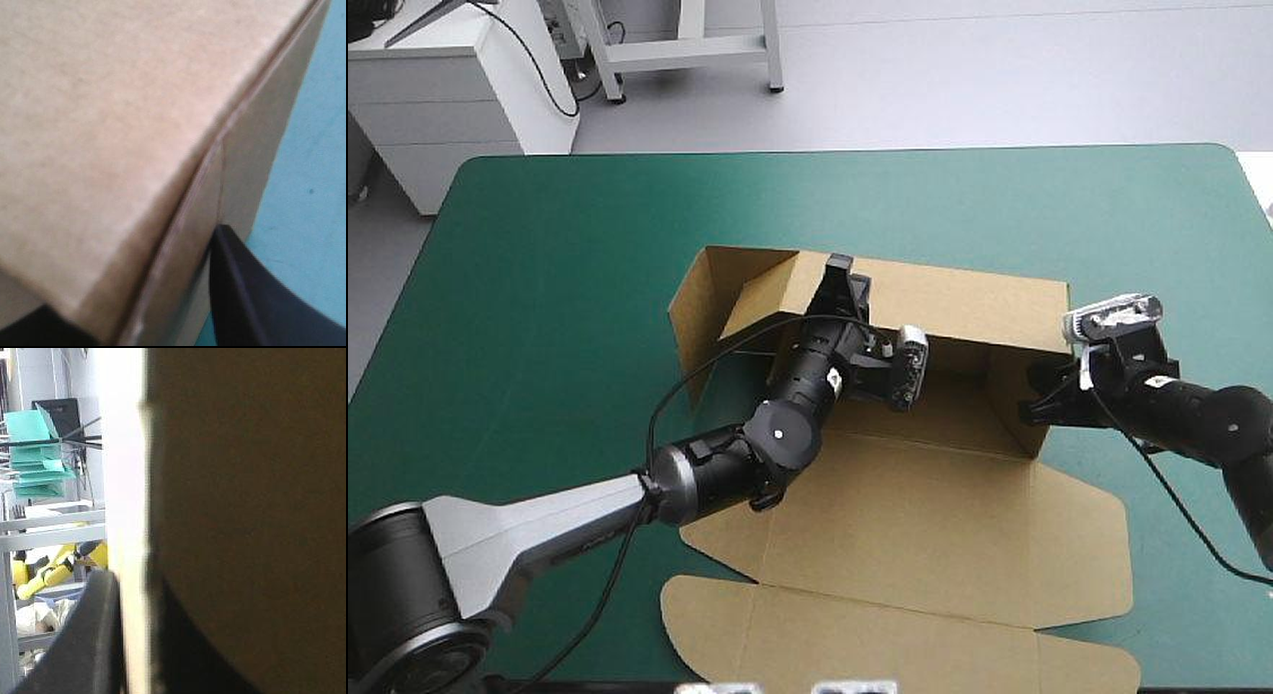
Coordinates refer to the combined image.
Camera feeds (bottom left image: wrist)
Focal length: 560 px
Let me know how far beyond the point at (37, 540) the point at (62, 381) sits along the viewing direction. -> around 3.85 m
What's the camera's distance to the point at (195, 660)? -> around 0.08 m
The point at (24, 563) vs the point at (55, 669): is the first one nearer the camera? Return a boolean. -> false
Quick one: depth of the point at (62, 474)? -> around 3.35 m
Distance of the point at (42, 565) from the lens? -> around 3.37 m
